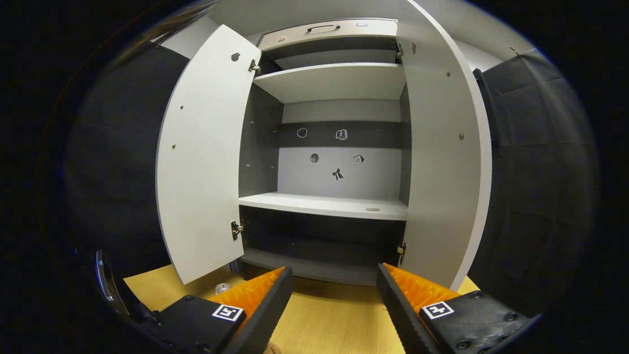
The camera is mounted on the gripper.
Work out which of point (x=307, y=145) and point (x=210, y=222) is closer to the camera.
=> point (x=210, y=222)
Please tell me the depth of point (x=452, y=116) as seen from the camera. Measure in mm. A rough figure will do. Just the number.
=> 165
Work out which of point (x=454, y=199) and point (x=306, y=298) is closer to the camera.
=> point (x=454, y=199)
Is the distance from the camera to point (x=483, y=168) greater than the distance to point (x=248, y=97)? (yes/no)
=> No.
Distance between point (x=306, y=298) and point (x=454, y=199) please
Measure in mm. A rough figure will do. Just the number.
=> 527
